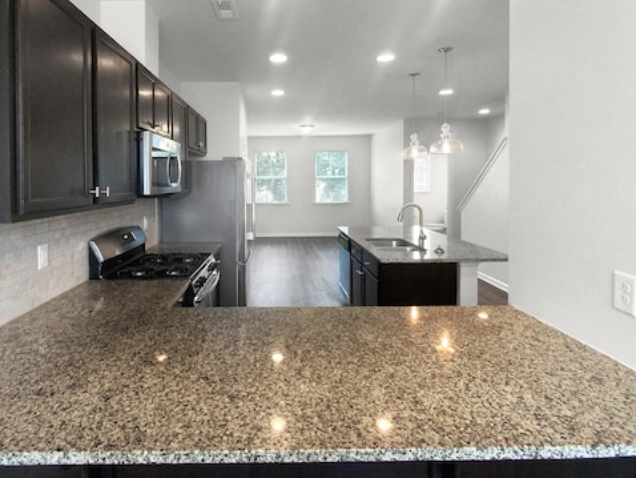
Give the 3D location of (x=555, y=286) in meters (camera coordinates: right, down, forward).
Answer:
(0.82, 0.17, 1.70)

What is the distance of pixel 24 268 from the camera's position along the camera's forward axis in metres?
1.87

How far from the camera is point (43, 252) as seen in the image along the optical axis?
2.04m

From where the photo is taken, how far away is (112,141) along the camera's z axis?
2089 mm

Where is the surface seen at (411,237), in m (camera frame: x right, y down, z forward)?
(0.88, -0.01, 4.56)

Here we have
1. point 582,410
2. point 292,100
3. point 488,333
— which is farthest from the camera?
point 292,100

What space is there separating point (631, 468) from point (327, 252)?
814 cm

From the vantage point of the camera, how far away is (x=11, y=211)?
1276 mm

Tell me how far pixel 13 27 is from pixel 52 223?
109 cm

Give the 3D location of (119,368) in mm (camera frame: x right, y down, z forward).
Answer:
(-556, 360, 1259)

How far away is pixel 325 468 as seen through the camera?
119 centimetres

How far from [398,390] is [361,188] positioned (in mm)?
10848

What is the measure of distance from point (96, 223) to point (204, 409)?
2.06 metres

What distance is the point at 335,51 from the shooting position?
418cm

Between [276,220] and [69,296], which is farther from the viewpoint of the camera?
[276,220]

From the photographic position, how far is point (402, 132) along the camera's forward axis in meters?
9.09

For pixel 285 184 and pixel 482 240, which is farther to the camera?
pixel 285 184

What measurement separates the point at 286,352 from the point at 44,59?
1226 mm

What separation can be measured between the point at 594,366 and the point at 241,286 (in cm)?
360

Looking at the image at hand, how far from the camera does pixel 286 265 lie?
784 cm

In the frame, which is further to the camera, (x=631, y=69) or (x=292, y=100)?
(x=292, y=100)

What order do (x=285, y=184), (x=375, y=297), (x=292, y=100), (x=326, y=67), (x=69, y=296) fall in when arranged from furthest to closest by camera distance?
(x=285, y=184) → (x=292, y=100) → (x=326, y=67) → (x=375, y=297) → (x=69, y=296)

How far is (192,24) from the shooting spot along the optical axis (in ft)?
10.8
